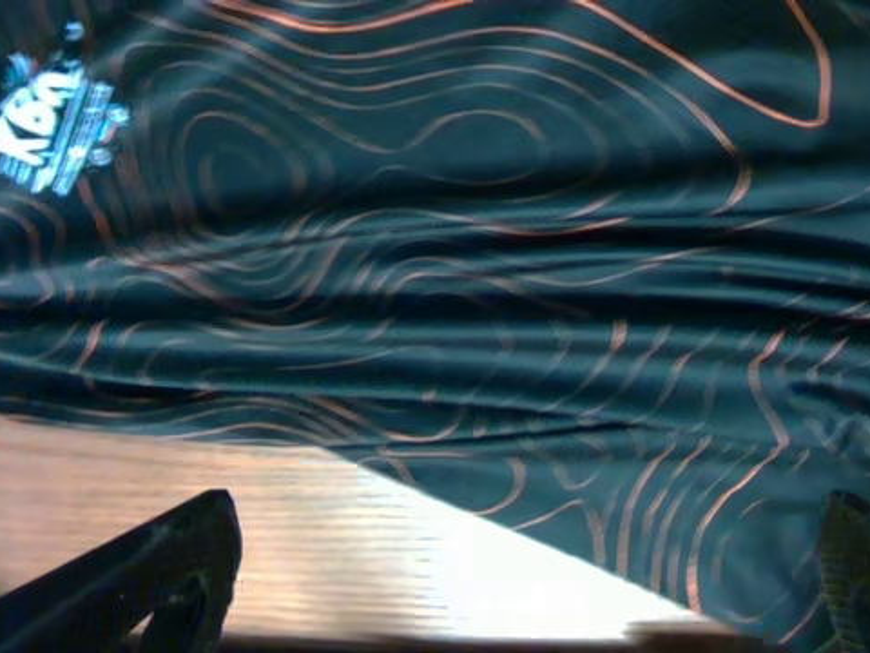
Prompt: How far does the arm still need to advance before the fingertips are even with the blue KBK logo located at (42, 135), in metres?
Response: 0.196 m from the fingertips.

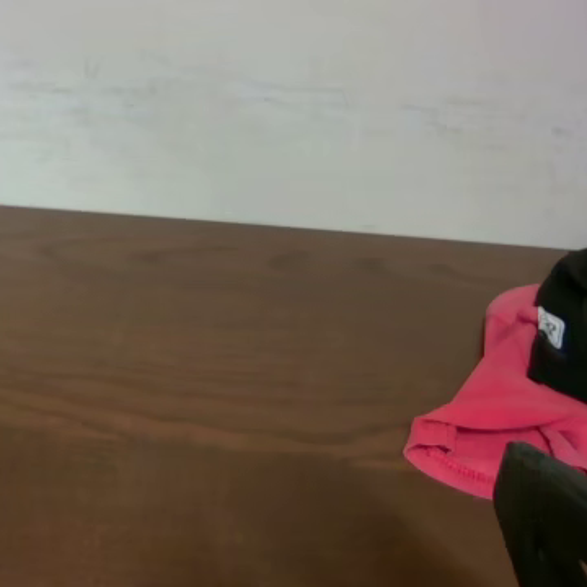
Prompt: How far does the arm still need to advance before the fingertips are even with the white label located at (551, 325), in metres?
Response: 0.311 m from the fingertips.

